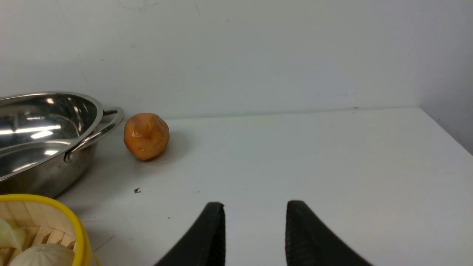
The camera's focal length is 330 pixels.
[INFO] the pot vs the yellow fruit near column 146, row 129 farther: pot
